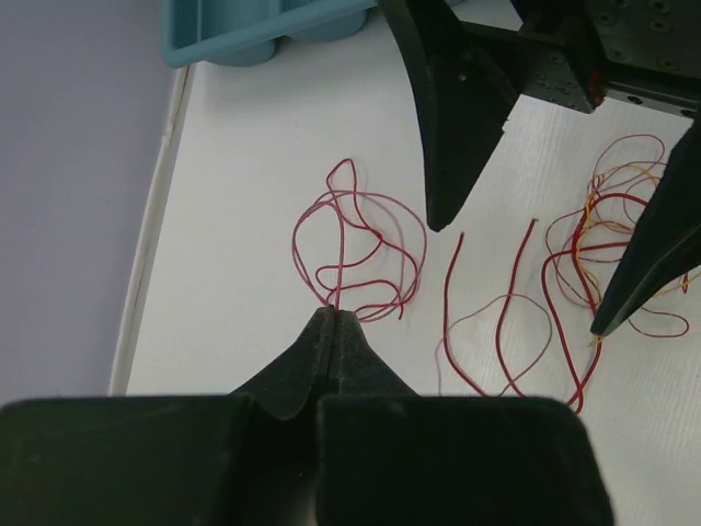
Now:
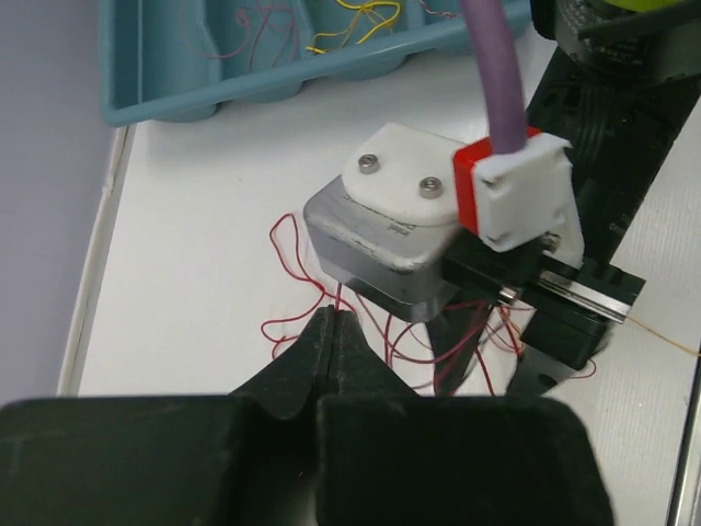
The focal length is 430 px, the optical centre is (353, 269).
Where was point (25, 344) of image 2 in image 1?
[91, 286]
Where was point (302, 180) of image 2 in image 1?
[362, 123]
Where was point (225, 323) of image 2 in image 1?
[279, 272]
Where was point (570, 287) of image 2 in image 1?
moved
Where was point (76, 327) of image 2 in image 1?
[136, 273]
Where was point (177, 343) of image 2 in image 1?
[232, 291]
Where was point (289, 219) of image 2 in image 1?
[348, 164]
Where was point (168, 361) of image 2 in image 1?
[222, 308]
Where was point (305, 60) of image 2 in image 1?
out of view
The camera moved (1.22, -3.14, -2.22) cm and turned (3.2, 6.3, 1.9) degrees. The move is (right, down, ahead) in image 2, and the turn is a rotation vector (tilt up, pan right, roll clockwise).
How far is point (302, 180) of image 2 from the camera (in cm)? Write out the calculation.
Same point in image 1: (362, 123)
Lens distortion: small
Corrected for the turn = (362, 123) rotated by (-3.2, -6.3, -1.9) degrees = (310, 149)
Disparity in y = 149 − 180 = -31 px
Pixels from centre = 149 − 269 = -120 px
Depth = (focal length × move down − pixels from centre × move ahead) / disparity = (430 × (-3.14) − (-120) × (-2.22)) / (-31) = (-1350.2 − 266.4) / (-31) = -1616.6 / (-31) = 52.1 cm
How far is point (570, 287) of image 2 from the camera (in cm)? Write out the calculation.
Same point in image 1: it moved, so can't triangulate
Depth ≈ 15.3 cm
